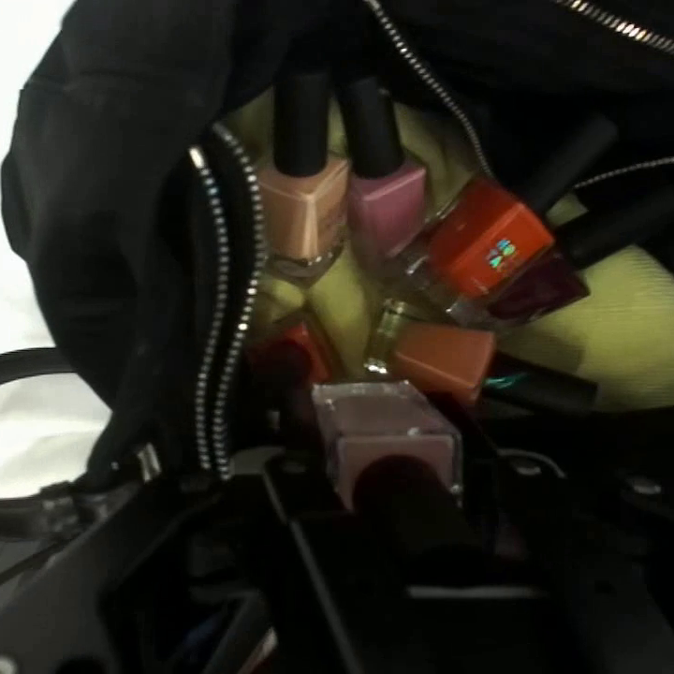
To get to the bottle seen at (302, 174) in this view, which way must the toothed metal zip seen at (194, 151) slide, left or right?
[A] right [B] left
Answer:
[A]
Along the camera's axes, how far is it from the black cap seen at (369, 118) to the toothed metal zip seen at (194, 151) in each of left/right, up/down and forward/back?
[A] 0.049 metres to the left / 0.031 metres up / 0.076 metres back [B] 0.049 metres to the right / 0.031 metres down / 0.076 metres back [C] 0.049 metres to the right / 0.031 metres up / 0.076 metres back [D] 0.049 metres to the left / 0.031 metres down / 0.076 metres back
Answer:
[D]
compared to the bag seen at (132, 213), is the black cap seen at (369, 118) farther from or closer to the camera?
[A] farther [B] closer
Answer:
[A]
